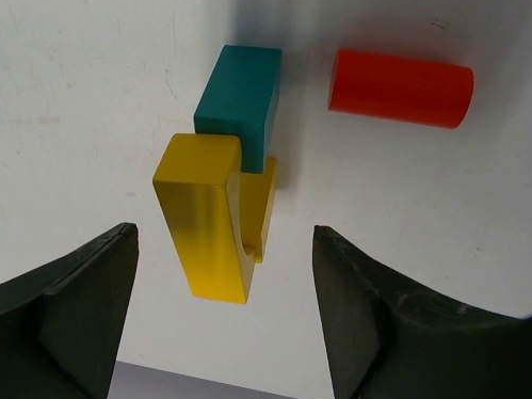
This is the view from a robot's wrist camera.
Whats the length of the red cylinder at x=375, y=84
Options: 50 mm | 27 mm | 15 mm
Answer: 50 mm
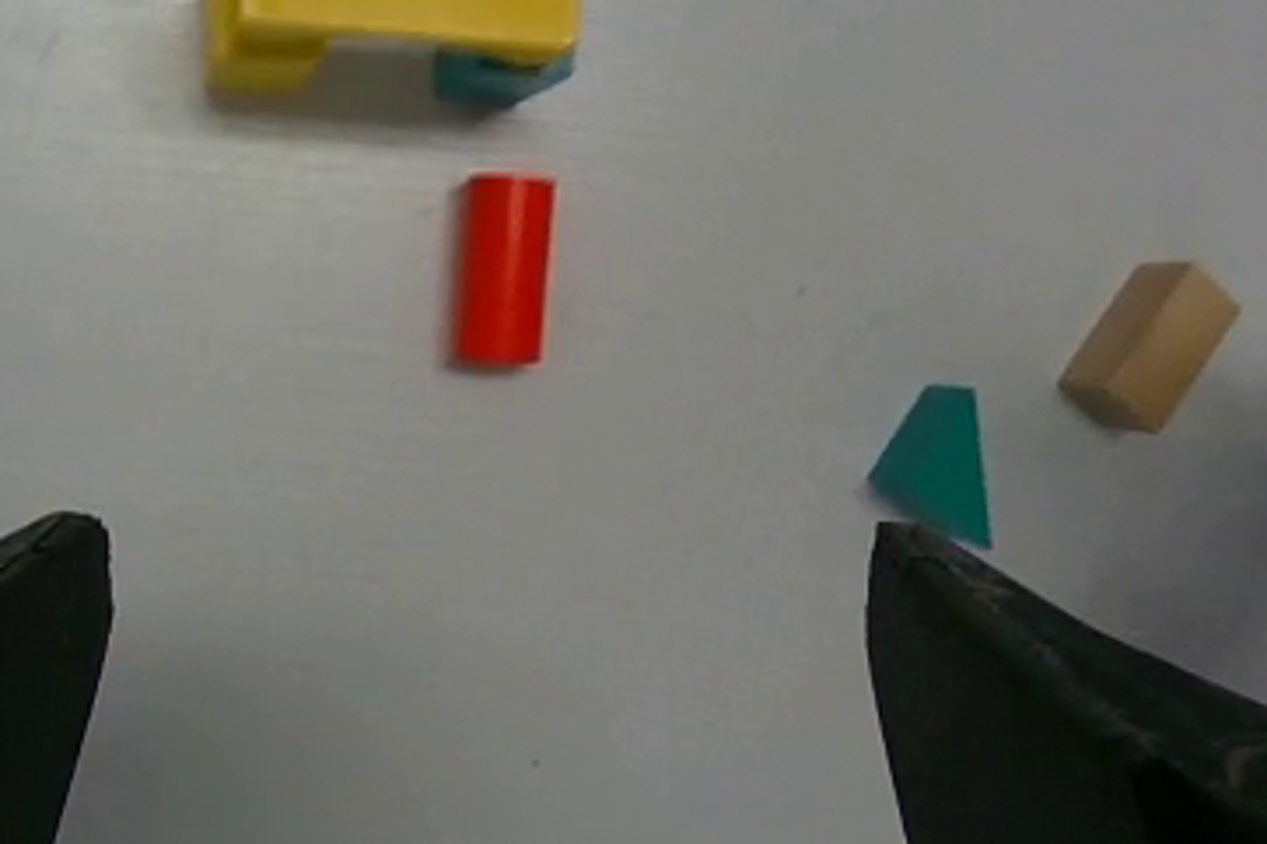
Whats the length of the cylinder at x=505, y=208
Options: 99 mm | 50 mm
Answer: 50 mm
